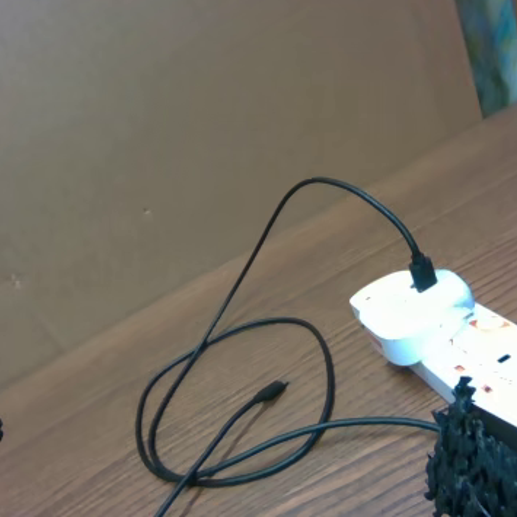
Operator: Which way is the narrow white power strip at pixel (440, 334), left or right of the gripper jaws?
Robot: Right.
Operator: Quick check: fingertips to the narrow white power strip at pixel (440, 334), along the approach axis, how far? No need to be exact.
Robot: Around 18 cm.
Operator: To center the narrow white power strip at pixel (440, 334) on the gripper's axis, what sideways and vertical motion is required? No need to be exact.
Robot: Right by 14 cm, then down by 10 cm.
